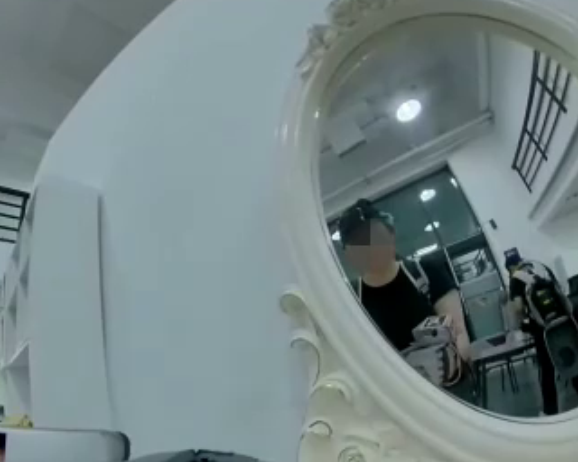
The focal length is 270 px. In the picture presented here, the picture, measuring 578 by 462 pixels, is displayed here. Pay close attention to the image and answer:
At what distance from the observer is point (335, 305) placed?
0.34 meters

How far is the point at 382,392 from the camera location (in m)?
0.28

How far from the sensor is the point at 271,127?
571 millimetres

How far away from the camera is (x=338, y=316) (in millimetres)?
328

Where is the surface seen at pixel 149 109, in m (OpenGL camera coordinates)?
(-0.473, 0.476, -0.921)

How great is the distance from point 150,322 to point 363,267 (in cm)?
52.7

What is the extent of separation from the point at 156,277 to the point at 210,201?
244 mm

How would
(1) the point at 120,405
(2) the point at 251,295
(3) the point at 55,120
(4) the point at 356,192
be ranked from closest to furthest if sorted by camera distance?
(4) the point at 356,192 → (2) the point at 251,295 → (1) the point at 120,405 → (3) the point at 55,120

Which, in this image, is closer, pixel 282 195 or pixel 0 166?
pixel 282 195

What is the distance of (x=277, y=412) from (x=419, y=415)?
0.23 m

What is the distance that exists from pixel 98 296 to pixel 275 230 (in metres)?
0.69

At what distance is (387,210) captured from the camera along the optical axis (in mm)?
410

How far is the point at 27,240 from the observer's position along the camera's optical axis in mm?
808

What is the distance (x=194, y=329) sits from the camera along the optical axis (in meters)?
0.52

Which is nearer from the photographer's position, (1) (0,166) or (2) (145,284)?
(2) (145,284)

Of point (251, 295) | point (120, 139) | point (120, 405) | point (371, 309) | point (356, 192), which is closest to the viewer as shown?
point (371, 309)

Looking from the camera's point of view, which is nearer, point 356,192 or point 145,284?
point 356,192

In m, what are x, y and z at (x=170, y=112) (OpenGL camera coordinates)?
(-0.345, 0.393, -0.819)

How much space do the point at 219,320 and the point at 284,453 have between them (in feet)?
0.90

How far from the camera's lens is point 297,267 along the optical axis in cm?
37.7

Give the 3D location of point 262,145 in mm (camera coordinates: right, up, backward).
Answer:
(-47, 174, -571)

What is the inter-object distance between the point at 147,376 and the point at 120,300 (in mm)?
274

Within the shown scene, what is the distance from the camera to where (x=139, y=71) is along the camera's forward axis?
111.0 centimetres
